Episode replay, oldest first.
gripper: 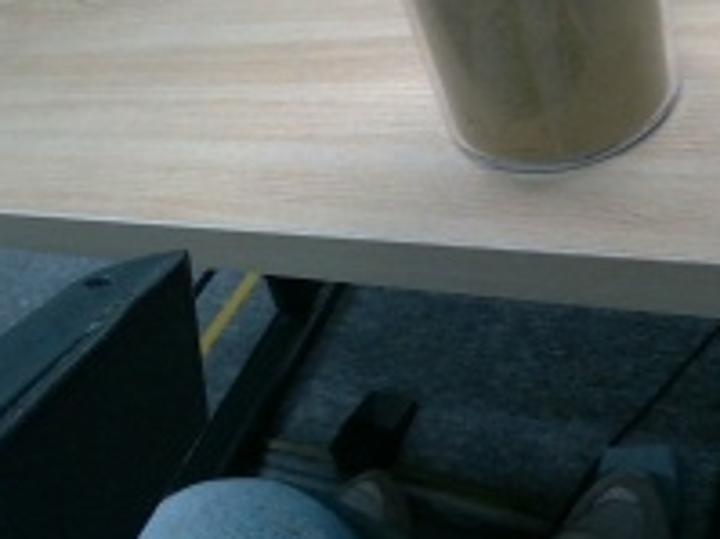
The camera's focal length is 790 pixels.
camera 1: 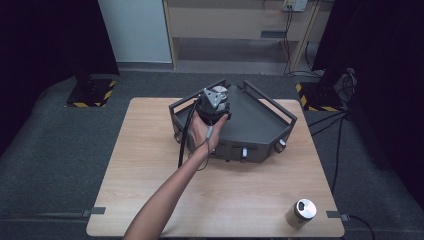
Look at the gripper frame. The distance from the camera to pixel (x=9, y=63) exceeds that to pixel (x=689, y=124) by 5.5 inches.
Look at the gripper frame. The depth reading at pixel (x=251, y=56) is 8.8 inches.
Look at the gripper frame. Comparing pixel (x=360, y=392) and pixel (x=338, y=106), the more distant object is pixel (x=360, y=392).
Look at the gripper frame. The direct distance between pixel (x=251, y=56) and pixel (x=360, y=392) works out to 23.6 inches.
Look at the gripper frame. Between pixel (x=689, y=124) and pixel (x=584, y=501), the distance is 19.2 inches.
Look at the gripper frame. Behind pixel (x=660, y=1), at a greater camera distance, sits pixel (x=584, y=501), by 17.4 inches.
